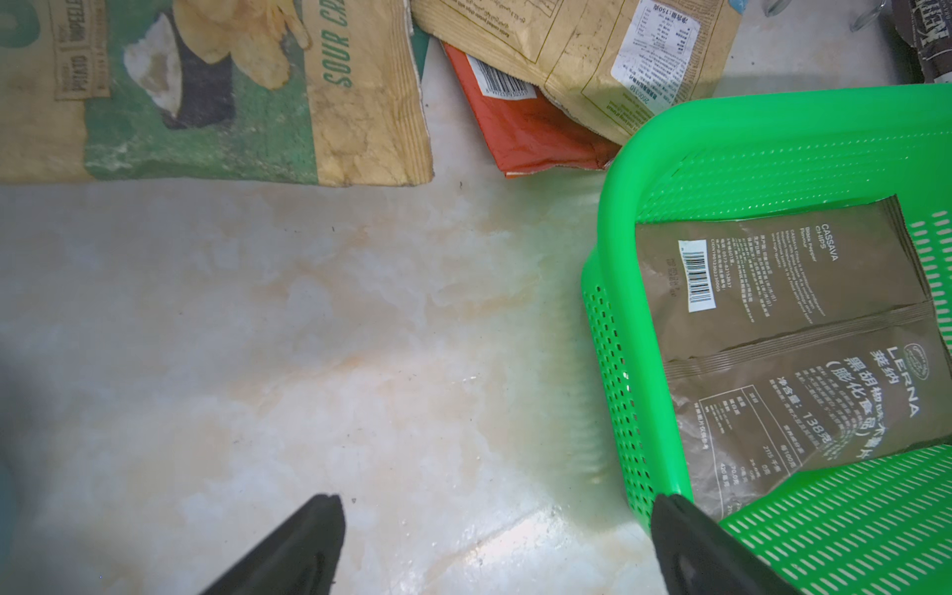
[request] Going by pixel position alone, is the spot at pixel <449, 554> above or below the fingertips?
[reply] below
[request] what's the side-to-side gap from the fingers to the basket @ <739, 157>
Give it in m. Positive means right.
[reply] 0.136
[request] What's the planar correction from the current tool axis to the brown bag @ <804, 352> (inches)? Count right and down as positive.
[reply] 9.3, 1.9
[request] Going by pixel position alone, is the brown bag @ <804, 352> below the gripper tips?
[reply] no
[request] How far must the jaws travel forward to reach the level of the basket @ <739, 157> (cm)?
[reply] 13.3
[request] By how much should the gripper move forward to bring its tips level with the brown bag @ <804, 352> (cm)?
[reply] 14.6
